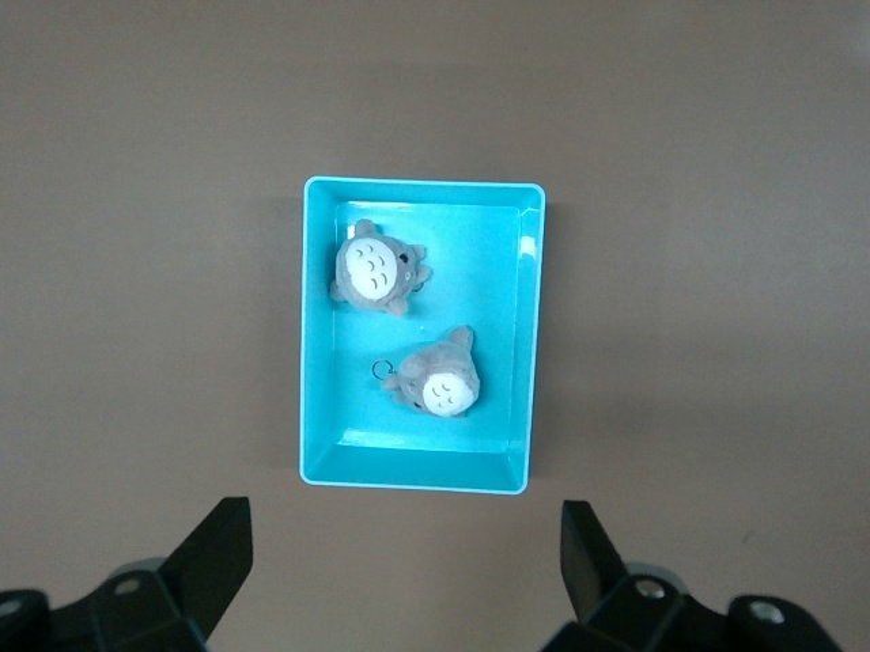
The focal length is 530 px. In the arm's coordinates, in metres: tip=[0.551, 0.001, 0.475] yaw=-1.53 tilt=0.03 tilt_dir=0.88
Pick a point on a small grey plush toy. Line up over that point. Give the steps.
Small grey plush toy: pixel (378, 270)
Where the gripper would land: (440, 364)
Offset right in the image ~ -0.064 m
Offset up in the image ~ 0.103 m
Image right, in the arm's axes = (cos(yaw), sin(yaw)) = (cos(-1.53), sin(-1.53)) = (0.041, -0.999)
Image up, in the arm's axes = (-sin(yaw), cos(yaw)) = (0.999, 0.041)
Move = offset right * image right + offset up * image up = -0.064 * (0.041, -0.999) + 0.103 * (0.999, 0.041) = (0.100, 0.068) m
Target = tip + move = (0.551, 0.001) + (0.100, 0.068) = (0.651, 0.069) m
Length of the move = sqrt(0.100**2 + 0.068**2) = 0.121 m
Already lined up (within 0.02 m)? 0.121 >= 0.02, so no
